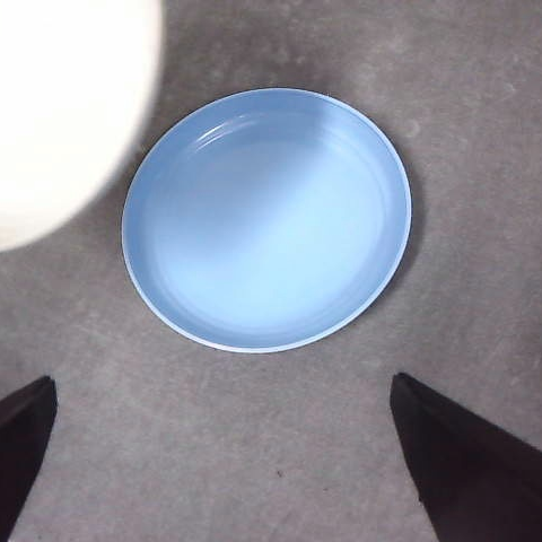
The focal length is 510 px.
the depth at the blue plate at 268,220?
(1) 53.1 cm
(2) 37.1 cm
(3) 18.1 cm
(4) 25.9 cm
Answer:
2
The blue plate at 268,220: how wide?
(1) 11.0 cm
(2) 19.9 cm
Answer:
2
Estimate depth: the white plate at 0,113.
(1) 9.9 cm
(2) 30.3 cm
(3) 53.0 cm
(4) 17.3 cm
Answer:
2
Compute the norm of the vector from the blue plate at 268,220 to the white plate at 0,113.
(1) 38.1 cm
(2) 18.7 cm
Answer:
2
